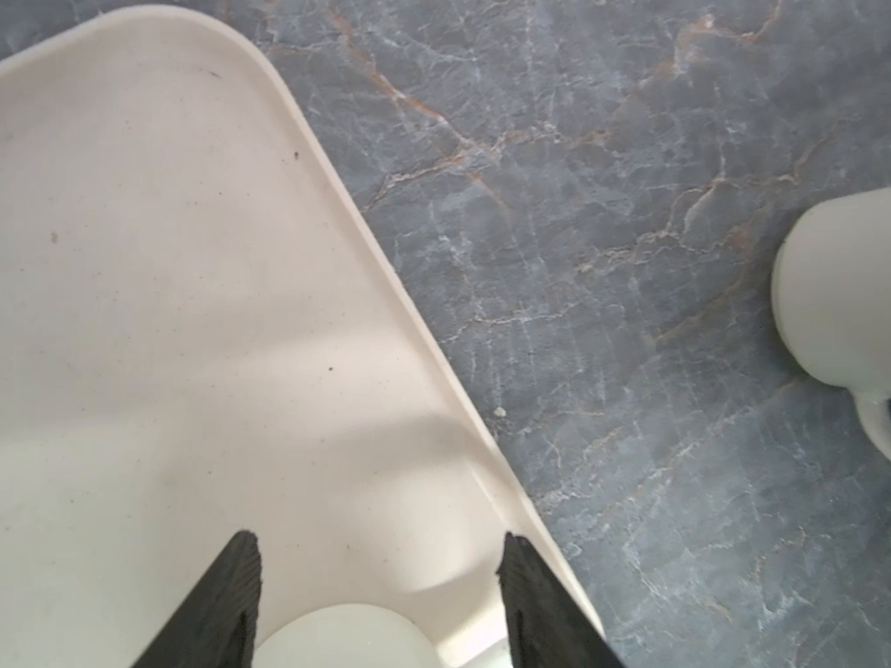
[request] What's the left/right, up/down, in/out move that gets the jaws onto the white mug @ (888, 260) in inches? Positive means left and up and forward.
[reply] [-7.5, 1.1, 3.5]
